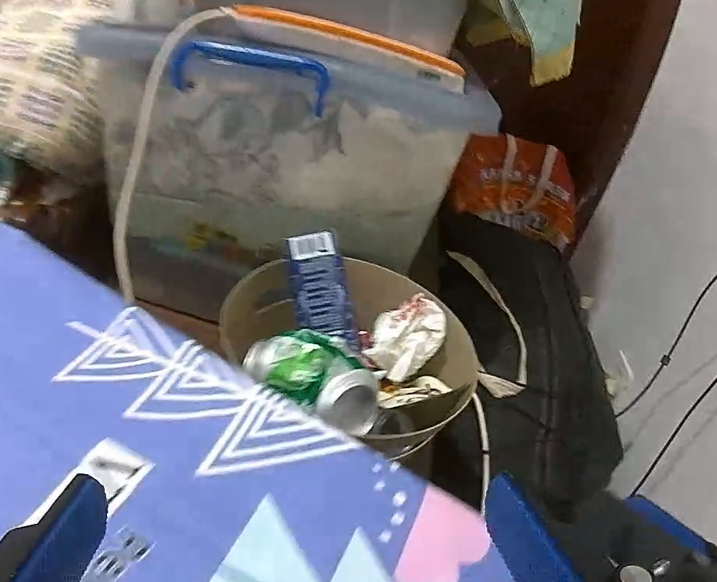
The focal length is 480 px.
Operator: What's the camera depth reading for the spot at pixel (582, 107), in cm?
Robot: ~105.0cm.
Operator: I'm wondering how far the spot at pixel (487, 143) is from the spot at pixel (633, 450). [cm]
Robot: ~77.0cm.
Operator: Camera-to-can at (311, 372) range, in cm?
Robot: ~34.4cm.
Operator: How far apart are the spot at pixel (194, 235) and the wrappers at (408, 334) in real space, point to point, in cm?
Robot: ~29.2cm.
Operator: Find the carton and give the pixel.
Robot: (319, 287)
